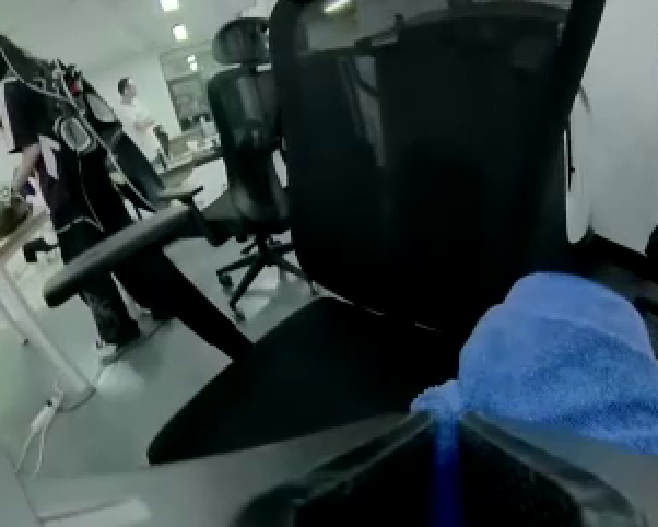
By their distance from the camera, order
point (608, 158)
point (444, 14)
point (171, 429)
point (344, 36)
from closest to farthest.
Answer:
1. point (444, 14)
2. point (344, 36)
3. point (171, 429)
4. point (608, 158)

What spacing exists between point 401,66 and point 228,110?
1054mm

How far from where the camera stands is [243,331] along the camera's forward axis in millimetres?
1641

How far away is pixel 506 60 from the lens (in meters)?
0.266

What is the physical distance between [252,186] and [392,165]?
1.117 metres

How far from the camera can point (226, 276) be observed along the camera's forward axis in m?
2.016

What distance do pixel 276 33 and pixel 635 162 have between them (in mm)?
1288

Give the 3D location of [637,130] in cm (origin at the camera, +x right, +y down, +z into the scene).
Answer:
(108.4, -50.8, 79.4)

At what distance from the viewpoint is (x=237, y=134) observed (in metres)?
1.314

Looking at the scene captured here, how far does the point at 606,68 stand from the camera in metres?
0.801

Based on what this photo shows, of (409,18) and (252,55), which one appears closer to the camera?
(409,18)

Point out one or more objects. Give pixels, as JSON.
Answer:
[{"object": "black mesh office chair", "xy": [427, 75]}, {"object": "blue cloth", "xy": [567, 357]}]

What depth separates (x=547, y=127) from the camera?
26.5 cm

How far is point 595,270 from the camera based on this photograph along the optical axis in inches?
44.73

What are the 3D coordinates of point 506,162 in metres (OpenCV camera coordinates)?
(0.186, -0.112, 0.311)

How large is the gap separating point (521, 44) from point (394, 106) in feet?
0.570

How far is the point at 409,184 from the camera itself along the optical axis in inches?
16.43

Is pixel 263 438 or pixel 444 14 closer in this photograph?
pixel 444 14
